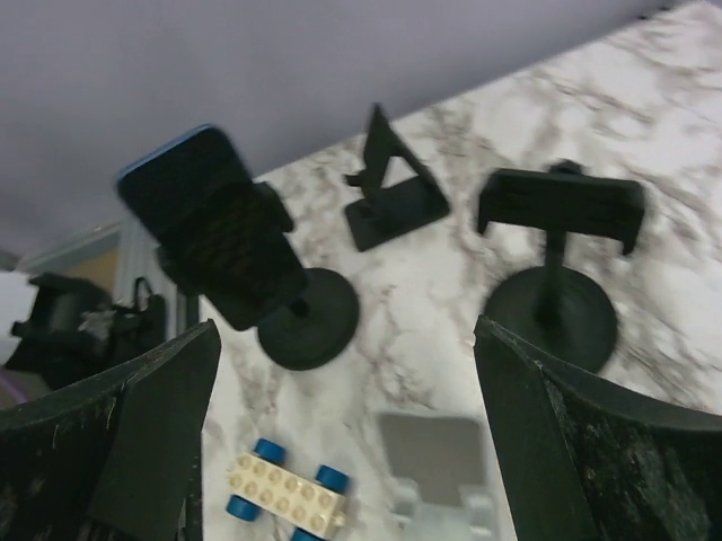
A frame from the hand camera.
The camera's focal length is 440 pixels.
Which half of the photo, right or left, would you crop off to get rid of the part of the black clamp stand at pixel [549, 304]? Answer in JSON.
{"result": "right"}
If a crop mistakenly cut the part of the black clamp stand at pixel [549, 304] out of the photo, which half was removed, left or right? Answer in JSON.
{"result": "right"}
